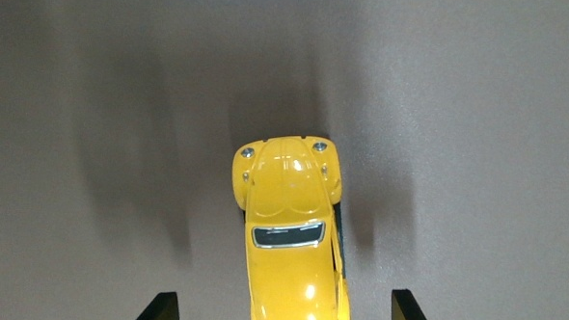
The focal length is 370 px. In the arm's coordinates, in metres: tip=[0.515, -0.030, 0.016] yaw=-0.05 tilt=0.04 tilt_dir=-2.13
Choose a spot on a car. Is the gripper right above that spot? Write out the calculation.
Car: at (289, 256)
Where the gripper would land: (286, 296)
Offset right in the image ≈ 0.003 m
Offset up in the image ≈ 0.023 m
Image right, in the arm's axes = (cos(yaw), sin(yaw)) = (cos(-0.05), sin(-0.05)) = (0.999, -0.050)
Image up, in the arm's axes = (-sin(yaw), cos(yaw)) = (0.050, 0.999)
Move = offset right * image right + offset up * image up = 0.003 * (0.999, -0.050) + 0.023 * (0.050, 0.999) = (0.004, 0.023) m
Goal = tip + move = (0.515, -0.030) + (0.004, 0.023) = (0.519, -0.007) m
Length of the move = sqrt(0.004^2 + 0.023^2) = 0.023 m
Lined up (within 0.02 m)? 0.023 >= 0.02, so no
